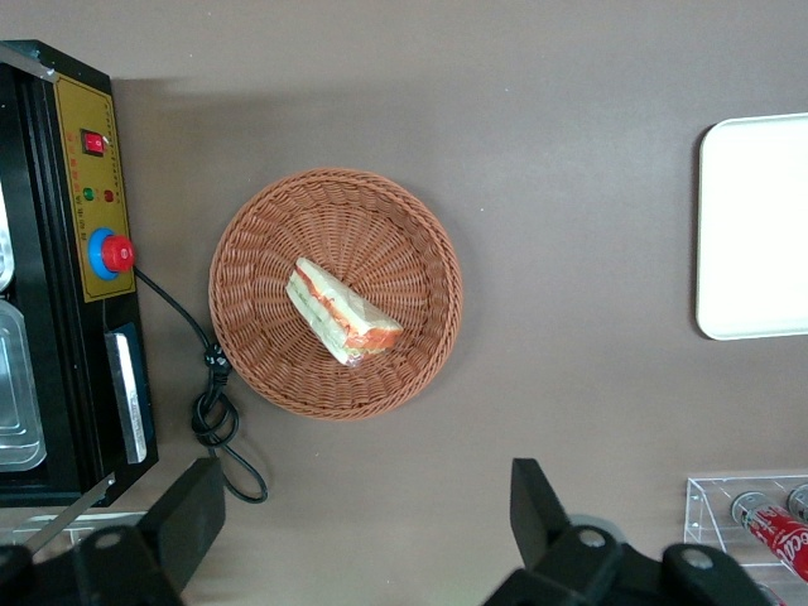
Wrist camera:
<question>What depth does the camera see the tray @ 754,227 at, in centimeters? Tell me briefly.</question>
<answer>59.2 centimeters, roughly.</answer>
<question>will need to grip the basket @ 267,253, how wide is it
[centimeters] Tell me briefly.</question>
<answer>Close to 28.9 centimeters.</answer>
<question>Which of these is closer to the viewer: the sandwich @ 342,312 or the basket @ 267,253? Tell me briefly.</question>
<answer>The sandwich, I think.</answer>
